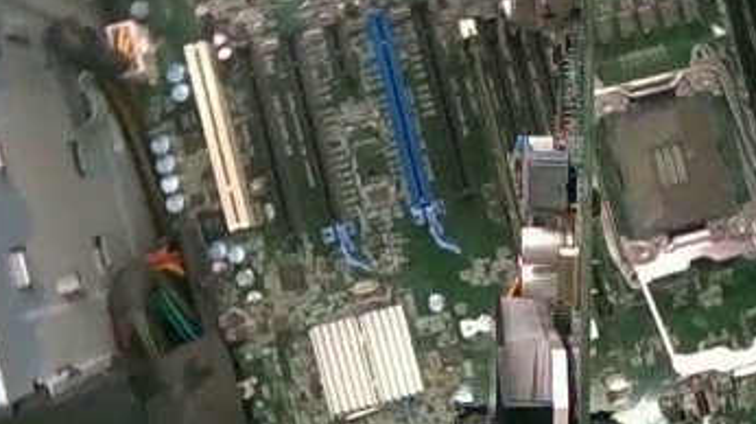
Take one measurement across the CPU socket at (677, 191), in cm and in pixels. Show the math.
Actual span: about 8.8 cm
Edges: (650, 77), (695, 261)
Span in the image = sqrt((695 - 650)^2 + (261 - 77)^2) = 189 px
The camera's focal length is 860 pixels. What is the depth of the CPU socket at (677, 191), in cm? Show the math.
Distance = focal length * actual span / span in the image = 860 * 8.8 / 189 = 40.0 cm
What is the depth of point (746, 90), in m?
0.404
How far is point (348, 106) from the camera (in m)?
0.398
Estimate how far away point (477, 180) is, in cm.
39.8
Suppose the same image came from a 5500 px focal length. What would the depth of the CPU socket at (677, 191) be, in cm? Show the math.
Distance = focal length * actual span / span in the image = 5500 * 8.8 / 189 = 256.1 cm
